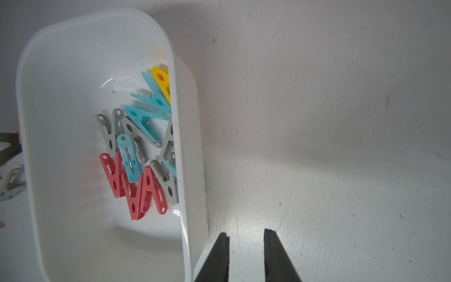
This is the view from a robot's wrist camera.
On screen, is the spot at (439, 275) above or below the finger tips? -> below
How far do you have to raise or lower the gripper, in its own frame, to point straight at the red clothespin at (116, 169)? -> 2.2 cm down
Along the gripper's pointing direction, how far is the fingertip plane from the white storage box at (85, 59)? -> roughly 12.6 cm
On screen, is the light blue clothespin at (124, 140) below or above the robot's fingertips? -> above
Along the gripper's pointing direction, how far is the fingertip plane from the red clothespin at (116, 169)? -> roughly 9.2 cm
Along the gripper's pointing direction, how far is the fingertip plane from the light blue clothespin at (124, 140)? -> roughly 9.9 cm
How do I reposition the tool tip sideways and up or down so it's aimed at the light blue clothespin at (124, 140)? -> 12.4 cm left; 1.1 cm up
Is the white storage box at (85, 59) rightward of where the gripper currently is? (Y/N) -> N
